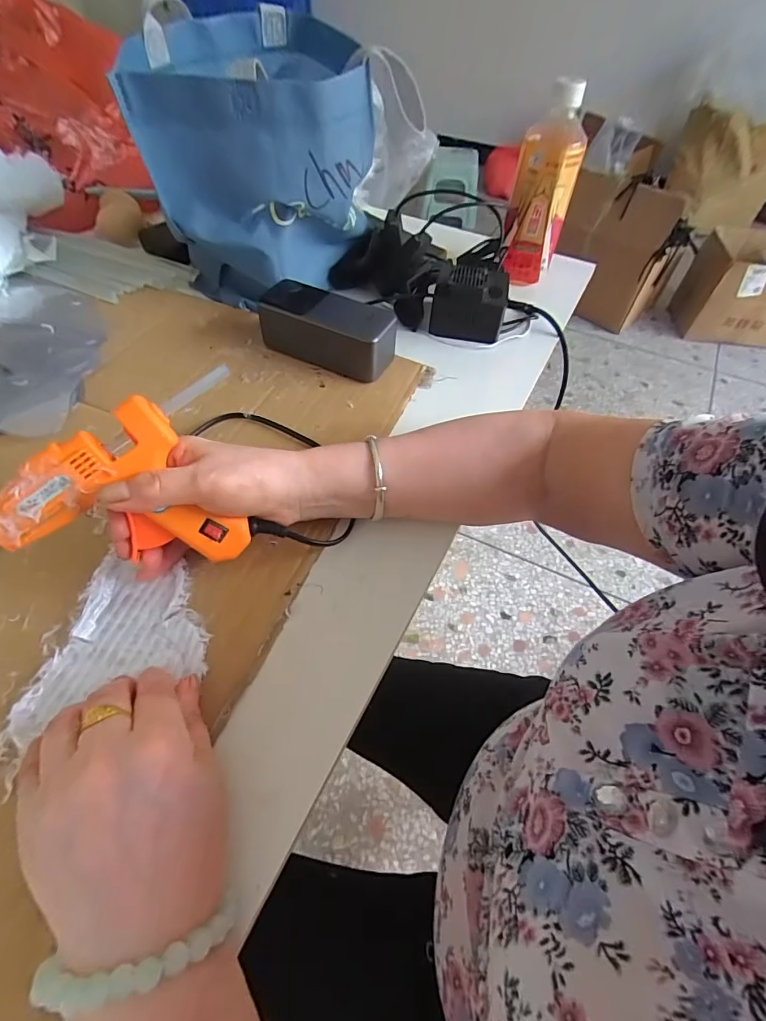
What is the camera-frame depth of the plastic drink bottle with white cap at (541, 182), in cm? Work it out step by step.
Edge pixels: (573, 78), (514, 285)
Actual size parallel to the image plane ≈ 23.5 cm
Size in the image = √((573 − 514)² + (285 − 78)²) = 215 px
Focal length ≈ 450 px
Depth = focal length × actual size / size in the image = 450 × 23.5 / 215 = 49.2 cm
